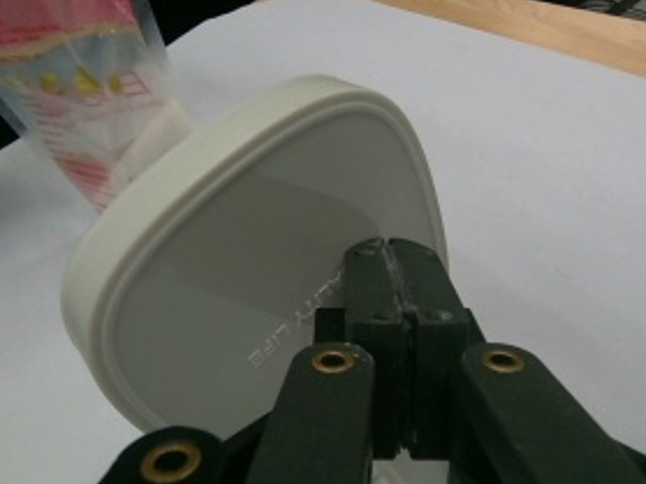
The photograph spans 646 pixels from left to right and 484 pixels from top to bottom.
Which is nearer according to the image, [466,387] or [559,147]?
[466,387]

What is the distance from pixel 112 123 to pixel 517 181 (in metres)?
0.231

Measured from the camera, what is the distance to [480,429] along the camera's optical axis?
0.211ft

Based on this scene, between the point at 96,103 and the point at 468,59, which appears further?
the point at 468,59

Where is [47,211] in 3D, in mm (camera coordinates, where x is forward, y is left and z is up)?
(424, 226, 25)

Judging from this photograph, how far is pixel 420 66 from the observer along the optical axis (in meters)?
0.399

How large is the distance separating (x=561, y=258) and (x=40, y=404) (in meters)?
0.300

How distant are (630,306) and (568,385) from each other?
0.050 meters

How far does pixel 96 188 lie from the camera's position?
31.5 cm

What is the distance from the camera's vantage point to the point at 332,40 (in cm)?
46.7

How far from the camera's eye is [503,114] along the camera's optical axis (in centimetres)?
33.2

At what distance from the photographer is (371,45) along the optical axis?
441mm

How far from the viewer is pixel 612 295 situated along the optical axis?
22.8 centimetres

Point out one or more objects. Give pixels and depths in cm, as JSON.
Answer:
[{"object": "red-and-white sugar pouch", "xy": [31, 49], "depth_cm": 25.3}]

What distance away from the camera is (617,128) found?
0.294 m

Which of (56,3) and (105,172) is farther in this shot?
(105,172)

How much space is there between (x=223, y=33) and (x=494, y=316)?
1.479 ft

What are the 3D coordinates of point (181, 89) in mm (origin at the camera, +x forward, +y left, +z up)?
(499, 136, 148)
